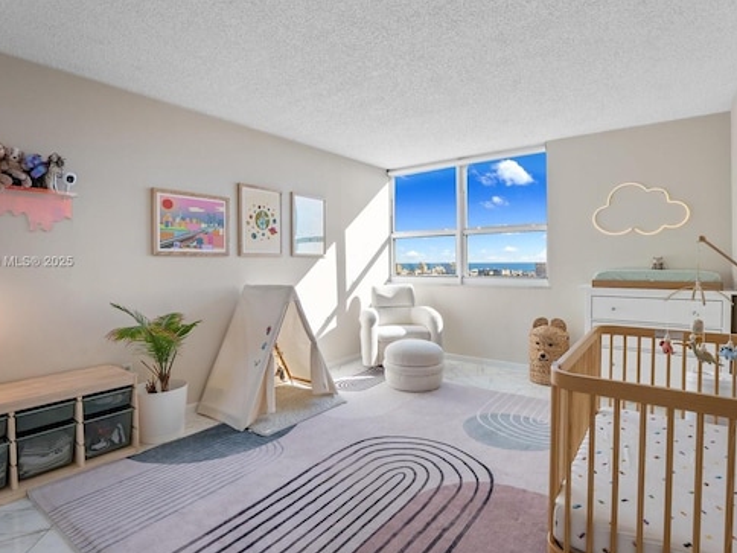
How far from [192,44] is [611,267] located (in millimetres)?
3917

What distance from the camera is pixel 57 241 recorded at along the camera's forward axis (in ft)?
8.74

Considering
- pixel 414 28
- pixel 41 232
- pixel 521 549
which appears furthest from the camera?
pixel 41 232

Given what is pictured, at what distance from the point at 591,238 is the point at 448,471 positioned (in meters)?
2.85

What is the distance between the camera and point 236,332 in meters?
3.47

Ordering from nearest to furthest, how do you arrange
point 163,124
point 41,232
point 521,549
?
point 521,549 < point 41,232 < point 163,124

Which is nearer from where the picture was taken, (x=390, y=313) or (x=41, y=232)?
(x=41, y=232)

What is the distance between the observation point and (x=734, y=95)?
123 inches

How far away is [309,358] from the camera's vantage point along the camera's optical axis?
372 cm

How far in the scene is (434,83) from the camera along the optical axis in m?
2.84

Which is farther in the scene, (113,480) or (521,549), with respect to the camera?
(113,480)

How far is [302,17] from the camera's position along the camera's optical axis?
207 centimetres

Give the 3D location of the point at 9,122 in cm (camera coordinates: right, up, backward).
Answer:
(-212, 91, -245)

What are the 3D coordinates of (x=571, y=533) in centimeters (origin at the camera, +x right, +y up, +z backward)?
(71, -89, -151)

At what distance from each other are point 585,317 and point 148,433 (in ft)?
12.3

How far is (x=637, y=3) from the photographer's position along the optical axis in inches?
77.4

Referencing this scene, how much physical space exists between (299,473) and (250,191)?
2424 mm

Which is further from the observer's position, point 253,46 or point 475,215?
point 475,215

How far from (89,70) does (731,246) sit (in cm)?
494

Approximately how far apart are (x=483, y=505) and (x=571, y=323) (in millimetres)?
2708

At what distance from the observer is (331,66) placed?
8.50 feet

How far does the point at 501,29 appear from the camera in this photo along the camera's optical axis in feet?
7.15

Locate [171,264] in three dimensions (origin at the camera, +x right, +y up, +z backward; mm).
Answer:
(-1531, 97, -3266)
